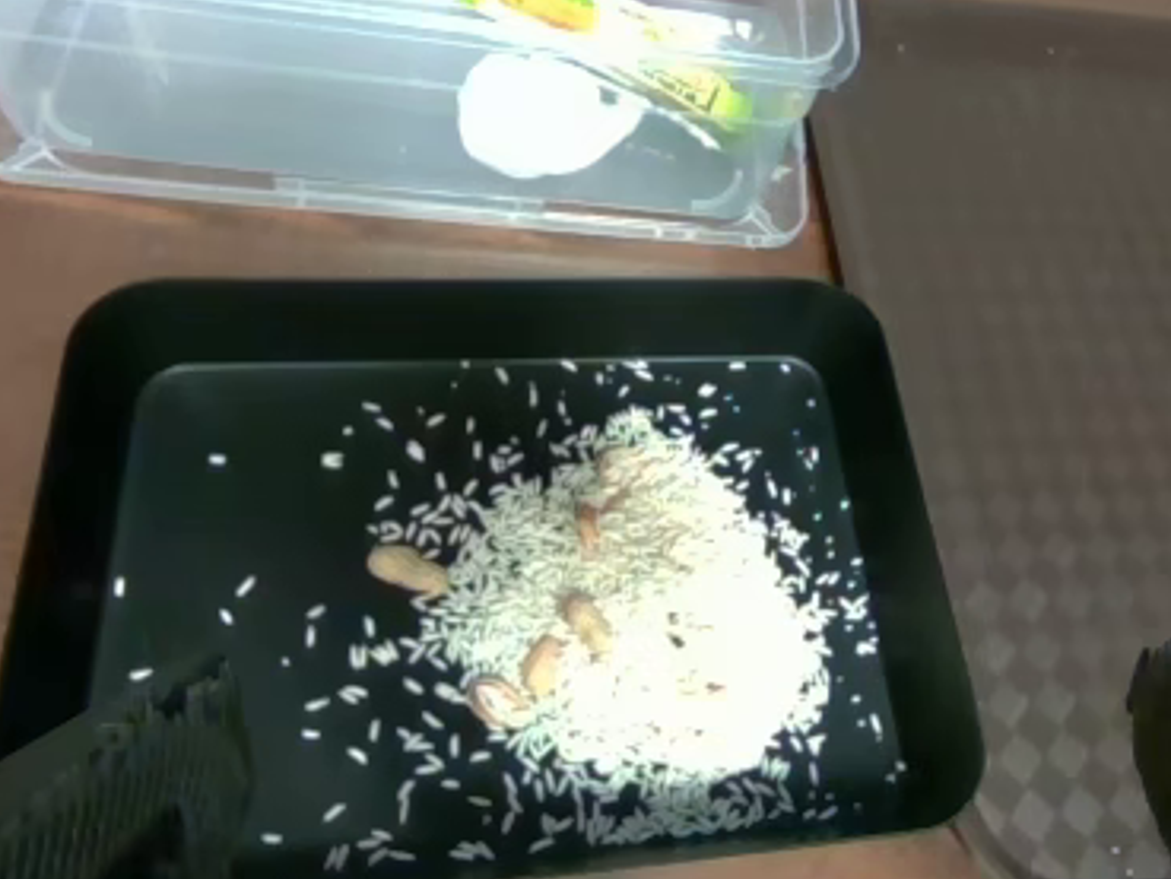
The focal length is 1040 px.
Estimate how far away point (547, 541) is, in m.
0.35
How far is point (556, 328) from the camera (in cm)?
37.7
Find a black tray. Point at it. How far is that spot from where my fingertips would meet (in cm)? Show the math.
Where the fingertips would meet: pixel (672, 700), depth: about 9.5 cm
Black tray: pixel (220, 369), depth: about 36.0 cm
Forward = object depth - fingertip depth = 36.0 - 9.5 = 26.5 cm
Right of the fingertips: about -16.1 cm
Down from the fingertips: about -2.2 cm
Distance = sqrt(forward^2 + right^2 + down^2) = sqrt(26.5^2 + (-16.1)^2 + (-2.2)^2) = 31.1 cm
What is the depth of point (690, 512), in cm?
36.4
